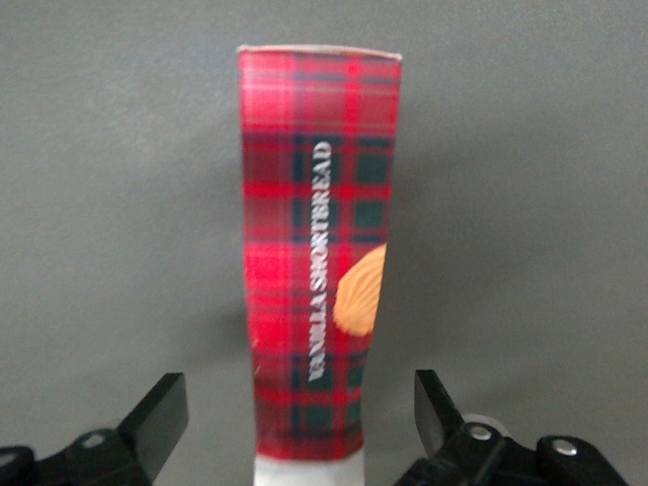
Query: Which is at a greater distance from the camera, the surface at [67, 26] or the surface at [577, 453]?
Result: the surface at [67, 26]
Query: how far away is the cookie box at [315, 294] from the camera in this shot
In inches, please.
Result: approximately 4.4 in
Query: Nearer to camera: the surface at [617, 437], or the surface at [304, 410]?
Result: the surface at [304, 410]
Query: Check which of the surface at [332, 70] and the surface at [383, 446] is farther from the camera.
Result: the surface at [383, 446]
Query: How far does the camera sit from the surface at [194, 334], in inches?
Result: approximately 8.7 in
